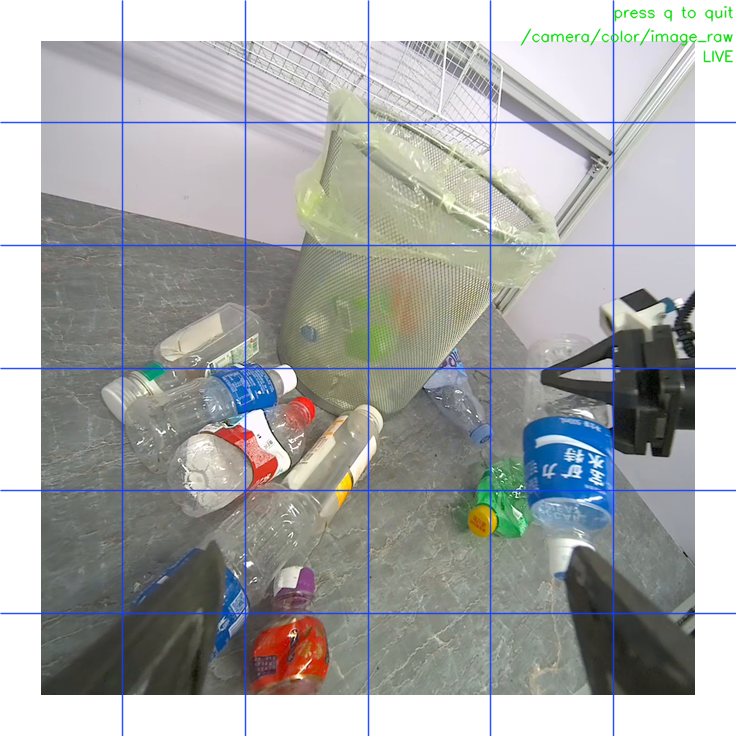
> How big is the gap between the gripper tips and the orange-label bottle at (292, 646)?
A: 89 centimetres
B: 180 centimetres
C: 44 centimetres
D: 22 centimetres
D
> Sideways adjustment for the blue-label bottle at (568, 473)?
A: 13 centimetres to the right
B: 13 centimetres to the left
A
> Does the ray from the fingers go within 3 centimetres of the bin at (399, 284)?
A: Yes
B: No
A
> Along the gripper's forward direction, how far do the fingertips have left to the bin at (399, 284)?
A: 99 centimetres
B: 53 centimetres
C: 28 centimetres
C
